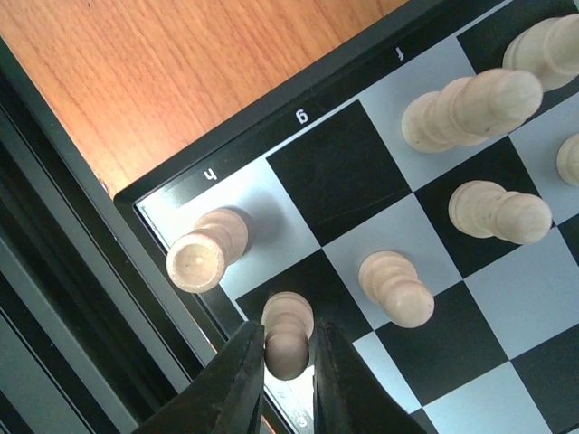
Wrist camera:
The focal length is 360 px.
(1) How far does the cream rook at column 206, row 249 sit to either side of the jaws? Measure in centimetres. Digits only. Positive means right.
Solution: -1.9
(2) Work out how far the cream rook at column 206, row 249 is from the camera's viewpoint. Measure in centimetres. Digits only.
Solution: 7.7
(3) Alignment to the cream pawn at column 288, row 330, two components please: lateral and vertical. Measure in centimetres. Digits only. Count right and down as positive.
Solution: -0.2, -0.4
